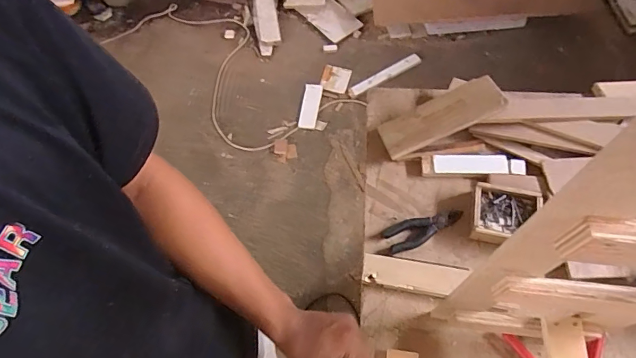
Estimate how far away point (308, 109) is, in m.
1.745
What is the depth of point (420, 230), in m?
0.701
